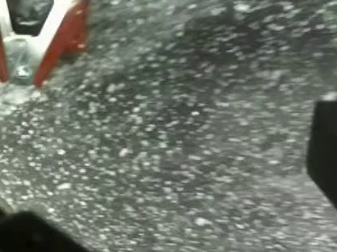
How far into the scene is the stapler located at x=25, y=50, counting from the camera? Use a full sentence.

The depth of the stapler located at x=25, y=50 is 249 millimeters.

Report the depth value at point x=64, y=90. Use a full sentence.

Relative to the camera, point x=64, y=90 sits at a depth of 264 millimeters.

Give the depth of point x=235, y=110 relative to the camera. Use a full sentence.

Looking through the camera, point x=235, y=110 is about 282 millimeters away.

Depth reading at point x=251, y=96? Use a full sentence.

Point x=251, y=96 sits 279 millimeters from the camera.

If I'm looking through this camera, how far away is point x=233, y=110? Use a full sentence.

From where the picture was taken, point x=233, y=110 is about 282 millimeters away.

Is the distance from the camera to point x=20, y=189 smaller than the distance from the camera to point x=122, y=24?

Nope.

How distant is the stapler located at x=25, y=50 from point x=233, y=110? Use a full sentence.

Point x=233, y=110 and the stapler located at x=25, y=50 sit about 97 millimeters from each other.

Distance from point x=235, y=110 to point x=64, y=90? Use a full sentence.

Taking depth into account, point x=64, y=90 and point x=235, y=110 are 77 millimeters apart.

